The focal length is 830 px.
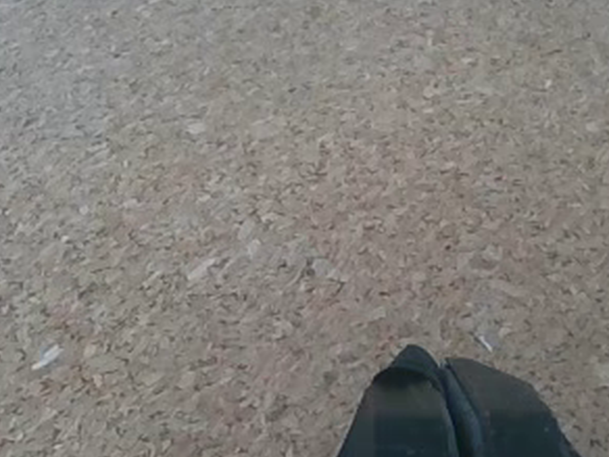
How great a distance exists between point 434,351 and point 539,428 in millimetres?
33

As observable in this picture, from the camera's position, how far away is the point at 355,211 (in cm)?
13.3

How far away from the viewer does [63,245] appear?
13.6cm

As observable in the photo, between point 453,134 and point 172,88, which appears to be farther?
point 172,88

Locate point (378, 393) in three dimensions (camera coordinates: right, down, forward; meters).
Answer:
(0.008, 0.018, 0.088)

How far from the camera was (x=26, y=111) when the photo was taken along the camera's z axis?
0.542 feet

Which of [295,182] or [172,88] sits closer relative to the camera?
[295,182]

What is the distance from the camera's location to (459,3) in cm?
17.7

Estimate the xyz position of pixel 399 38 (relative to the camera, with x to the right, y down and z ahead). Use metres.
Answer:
(0.019, -0.038, 0.169)

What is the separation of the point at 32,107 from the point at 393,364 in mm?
98

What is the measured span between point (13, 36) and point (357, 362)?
0.389 feet

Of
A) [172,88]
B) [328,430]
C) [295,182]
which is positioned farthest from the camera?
[172,88]

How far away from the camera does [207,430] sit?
106mm

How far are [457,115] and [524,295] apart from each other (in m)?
0.04

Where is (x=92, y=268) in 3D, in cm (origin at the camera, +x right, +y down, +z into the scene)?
(-3.3, 0.6, 13.1)

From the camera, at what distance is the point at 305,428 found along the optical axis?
0.344 ft

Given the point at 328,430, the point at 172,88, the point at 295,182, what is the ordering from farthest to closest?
the point at 172,88, the point at 295,182, the point at 328,430

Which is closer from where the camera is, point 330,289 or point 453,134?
point 330,289

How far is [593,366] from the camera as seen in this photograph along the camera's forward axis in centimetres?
10.6

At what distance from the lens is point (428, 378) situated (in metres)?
0.09

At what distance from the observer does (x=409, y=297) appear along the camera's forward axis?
0.12 metres
